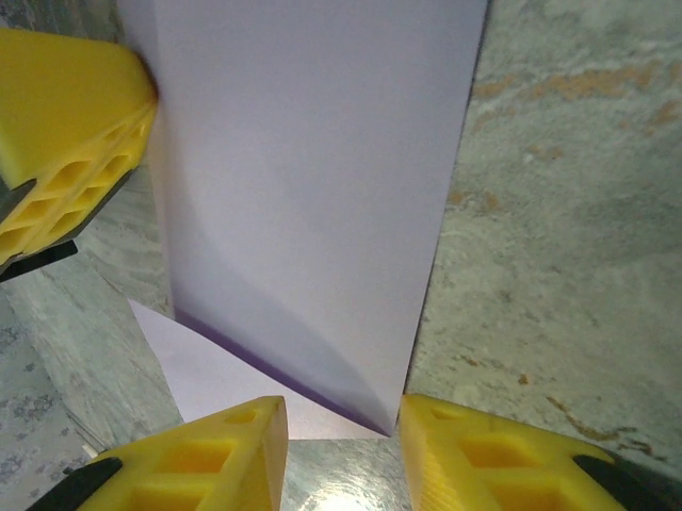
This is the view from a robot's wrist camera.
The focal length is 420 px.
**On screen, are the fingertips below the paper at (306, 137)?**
yes

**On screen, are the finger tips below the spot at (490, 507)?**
no

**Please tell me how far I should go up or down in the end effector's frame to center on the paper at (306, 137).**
up 58mm

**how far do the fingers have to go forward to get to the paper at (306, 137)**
approximately 14mm

